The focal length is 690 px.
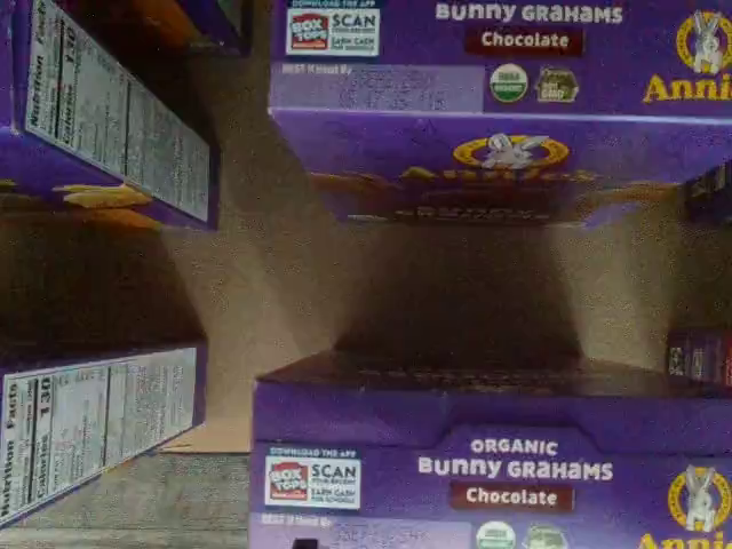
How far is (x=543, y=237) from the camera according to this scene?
1.239 ft

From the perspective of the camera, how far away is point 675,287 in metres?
0.375

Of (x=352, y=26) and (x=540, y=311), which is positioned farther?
(x=540, y=311)

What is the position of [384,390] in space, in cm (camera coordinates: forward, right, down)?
(17.8, 0.2, 2.7)

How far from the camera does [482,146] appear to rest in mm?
207

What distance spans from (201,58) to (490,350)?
227mm

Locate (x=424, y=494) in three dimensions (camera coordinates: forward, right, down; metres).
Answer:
(0.174, 0.012, 0.052)

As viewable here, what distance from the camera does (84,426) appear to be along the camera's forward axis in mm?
237

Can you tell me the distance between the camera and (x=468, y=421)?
0.175m

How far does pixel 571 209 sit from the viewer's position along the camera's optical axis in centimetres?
30.6

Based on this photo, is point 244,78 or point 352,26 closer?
point 352,26

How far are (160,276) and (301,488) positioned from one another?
0.780 ft

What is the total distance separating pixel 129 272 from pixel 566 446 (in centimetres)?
28.5

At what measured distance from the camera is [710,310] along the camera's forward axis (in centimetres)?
37.4

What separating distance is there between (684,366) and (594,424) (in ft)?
0.636

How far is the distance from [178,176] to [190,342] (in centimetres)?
8.7

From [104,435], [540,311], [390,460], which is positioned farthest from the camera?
[540,311]

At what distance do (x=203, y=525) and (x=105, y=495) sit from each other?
0.066 meters

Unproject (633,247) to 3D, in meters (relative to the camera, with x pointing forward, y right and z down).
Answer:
(0.376, 0.140, -0.021)

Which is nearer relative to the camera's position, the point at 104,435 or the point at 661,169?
the point at 661,169

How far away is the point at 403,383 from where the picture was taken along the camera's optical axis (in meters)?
0.202

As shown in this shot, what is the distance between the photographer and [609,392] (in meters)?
0.185

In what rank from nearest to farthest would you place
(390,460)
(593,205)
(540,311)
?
(390,460) < (593,205) < (540,311)
